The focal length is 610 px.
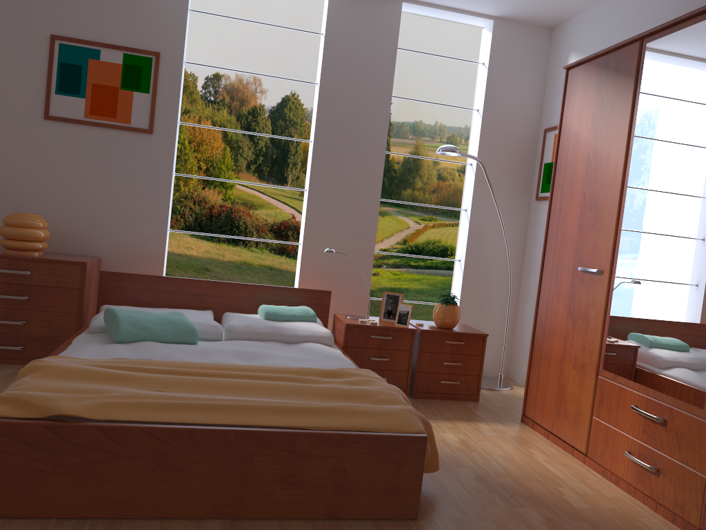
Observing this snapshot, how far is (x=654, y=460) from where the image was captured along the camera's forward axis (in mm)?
2445

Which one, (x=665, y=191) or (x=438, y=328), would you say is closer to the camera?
(x=665, y=191)

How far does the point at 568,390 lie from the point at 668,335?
0.74m

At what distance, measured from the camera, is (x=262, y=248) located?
20.4 feet

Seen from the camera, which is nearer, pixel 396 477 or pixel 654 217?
pixel 396 477

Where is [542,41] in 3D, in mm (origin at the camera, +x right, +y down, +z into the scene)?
(1378, -1624, 4451)

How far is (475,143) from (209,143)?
2.77 meters

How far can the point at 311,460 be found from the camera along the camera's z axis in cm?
201

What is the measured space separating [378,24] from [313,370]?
8.64 feet

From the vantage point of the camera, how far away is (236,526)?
1928mm

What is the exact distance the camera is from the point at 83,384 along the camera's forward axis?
2.16 metres

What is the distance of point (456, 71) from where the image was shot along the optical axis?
6.20 metres

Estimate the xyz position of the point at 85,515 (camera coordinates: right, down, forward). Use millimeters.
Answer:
(-819, 766, 1869)

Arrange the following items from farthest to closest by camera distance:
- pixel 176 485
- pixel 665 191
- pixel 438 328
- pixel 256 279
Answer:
1. pixel 256 279
2. pixel 438 328
3. pixel 665 191
4. pixel 176 485

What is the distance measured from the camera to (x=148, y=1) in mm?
3854

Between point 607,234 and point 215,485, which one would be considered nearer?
point 215,485

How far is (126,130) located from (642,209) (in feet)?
9.93

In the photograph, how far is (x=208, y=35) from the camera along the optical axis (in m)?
5.90

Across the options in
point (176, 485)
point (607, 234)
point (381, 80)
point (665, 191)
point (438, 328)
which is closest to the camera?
point (176, 485)

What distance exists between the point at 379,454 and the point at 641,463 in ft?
3.82

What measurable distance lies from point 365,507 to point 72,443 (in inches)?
37.7

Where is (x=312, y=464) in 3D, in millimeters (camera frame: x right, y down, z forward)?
(-133, 657, 2012)

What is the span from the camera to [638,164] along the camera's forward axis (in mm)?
2695
